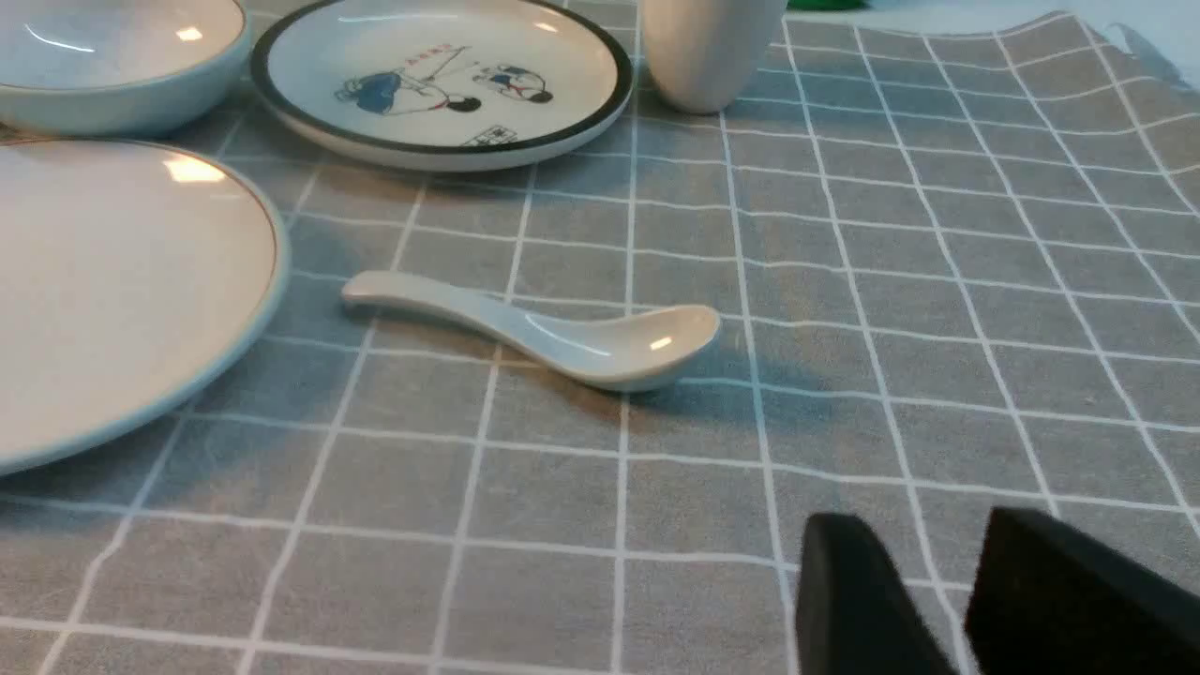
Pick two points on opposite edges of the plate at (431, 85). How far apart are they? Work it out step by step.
Actual size ≈ 17.9 cm
Opposite edges: (257, 85), (631, 85)
Apparent size = 631 - 257 = 374 px
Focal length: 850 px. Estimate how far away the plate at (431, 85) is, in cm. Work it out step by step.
Distance = focal length × actual size / apparent size = 850 × 17.9 / 374 = 40.7 cm
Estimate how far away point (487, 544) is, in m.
0.253
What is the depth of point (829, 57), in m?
0.519
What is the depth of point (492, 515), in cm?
26.0
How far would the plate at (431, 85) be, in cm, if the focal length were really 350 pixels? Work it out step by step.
Distance = focal length × actual size / apparent size = 350 × 17.9 / 374 = 16.8 cm
